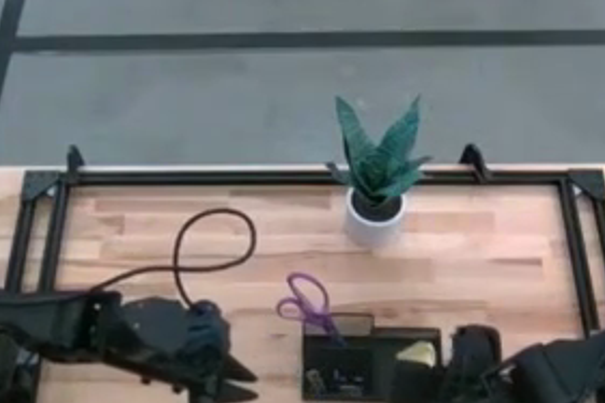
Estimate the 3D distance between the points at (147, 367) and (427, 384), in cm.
33.0
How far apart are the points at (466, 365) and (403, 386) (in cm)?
7.9
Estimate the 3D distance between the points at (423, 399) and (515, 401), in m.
0.118
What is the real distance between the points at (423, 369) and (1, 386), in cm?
55.3
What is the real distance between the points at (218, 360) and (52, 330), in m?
0.215
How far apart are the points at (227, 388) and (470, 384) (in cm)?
28.8
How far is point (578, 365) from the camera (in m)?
0.673
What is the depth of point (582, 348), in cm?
67.7
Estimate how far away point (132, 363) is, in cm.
78.2
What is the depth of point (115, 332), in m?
0.741
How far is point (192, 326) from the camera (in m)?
0.806
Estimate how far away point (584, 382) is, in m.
0.667
